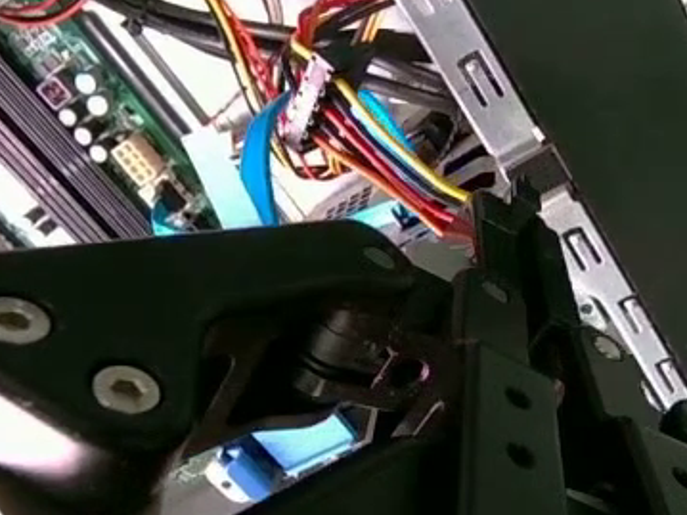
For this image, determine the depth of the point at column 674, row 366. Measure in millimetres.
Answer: The camera is 186 mm from the point at column 674, row 366.
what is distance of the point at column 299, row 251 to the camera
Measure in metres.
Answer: Around 0.108 m.
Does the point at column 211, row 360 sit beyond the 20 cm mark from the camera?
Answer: no
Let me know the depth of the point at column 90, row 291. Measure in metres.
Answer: Its depth is about 0.083 m.
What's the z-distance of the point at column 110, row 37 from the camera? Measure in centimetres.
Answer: Somewhere near 33.4 cm.
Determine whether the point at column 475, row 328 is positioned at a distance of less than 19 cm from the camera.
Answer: yes
